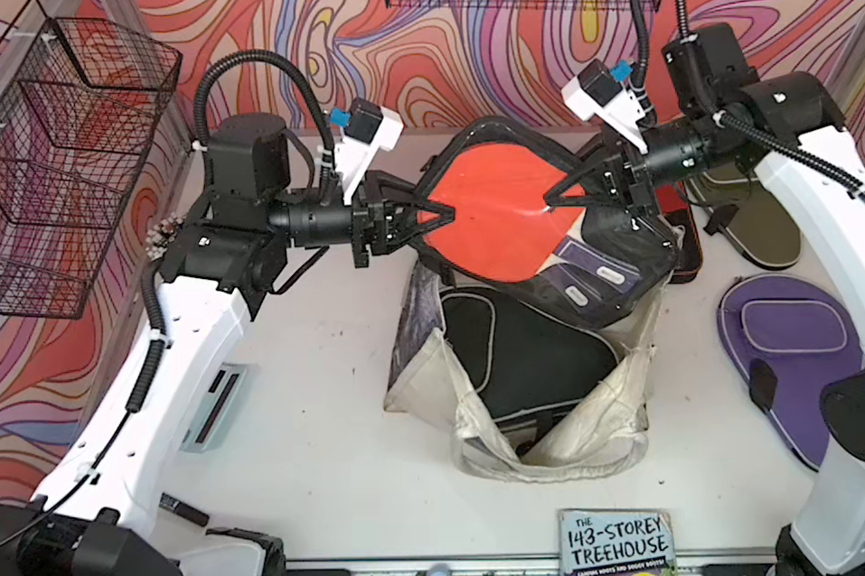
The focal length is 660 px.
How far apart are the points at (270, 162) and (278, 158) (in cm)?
0.9
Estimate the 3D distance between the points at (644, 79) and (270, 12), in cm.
70.3
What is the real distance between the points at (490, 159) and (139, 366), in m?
0.340
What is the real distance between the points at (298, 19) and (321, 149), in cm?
56.9
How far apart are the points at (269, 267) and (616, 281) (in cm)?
36.2
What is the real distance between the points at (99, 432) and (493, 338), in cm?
51.7
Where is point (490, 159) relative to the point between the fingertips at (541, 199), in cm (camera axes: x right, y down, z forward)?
-5.3, -3.9, -3.8
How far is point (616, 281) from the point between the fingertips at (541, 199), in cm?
12.9
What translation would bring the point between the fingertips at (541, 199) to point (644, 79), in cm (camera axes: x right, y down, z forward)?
8.5, -10.9, -7.3
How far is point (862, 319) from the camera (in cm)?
49.8
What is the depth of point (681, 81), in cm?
62.1
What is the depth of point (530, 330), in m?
0.902
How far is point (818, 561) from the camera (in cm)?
63.4
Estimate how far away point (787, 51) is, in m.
1.139
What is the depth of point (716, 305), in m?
0.984
